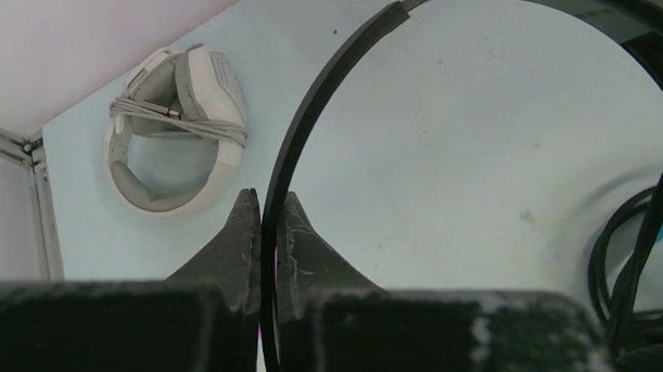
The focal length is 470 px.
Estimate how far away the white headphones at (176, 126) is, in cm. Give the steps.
Physical size ≈ 18.7 cm
Endpoints: (176, 51), (176, 215)
Size in pixels = 215 − 51 = 164 px
Depth = focal length × physical size ÷ size in pixels = 470 × 18.7 ÷ 164 = 53.6 cm
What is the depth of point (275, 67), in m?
0.59
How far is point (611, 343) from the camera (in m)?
0.33
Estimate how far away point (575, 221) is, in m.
0.41
